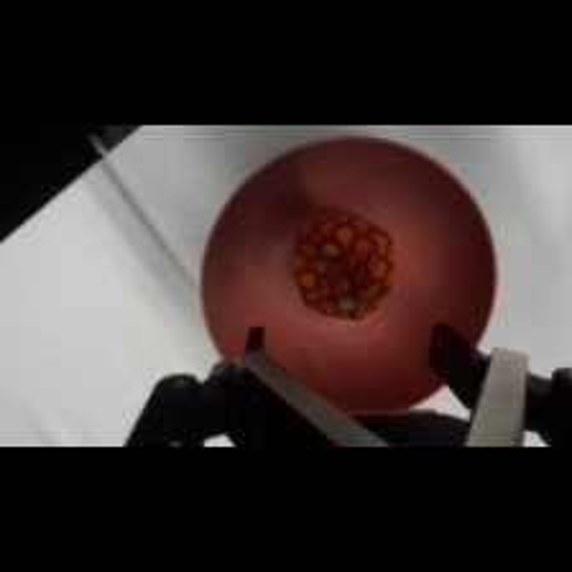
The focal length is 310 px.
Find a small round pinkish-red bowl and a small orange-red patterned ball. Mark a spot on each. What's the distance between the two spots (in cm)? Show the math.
Small round pinkish-red bowl: at (256, 218), depth ≈ 20.8 cm
Small orange-red patterned ball: at (343, 264), depth ≈ 22.6 cm
Gap in the image plane ≈ 6.8 cm
Depth gap = 22.6 - 20.8 = 1.8 cm
Straight-line distance = √(gap in the image plane² + depth gap²) = √(6.8² + 1.8²) = 7.0 cm
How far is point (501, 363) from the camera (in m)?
0.10
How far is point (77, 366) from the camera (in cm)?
26.7
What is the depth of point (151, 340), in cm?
26.0
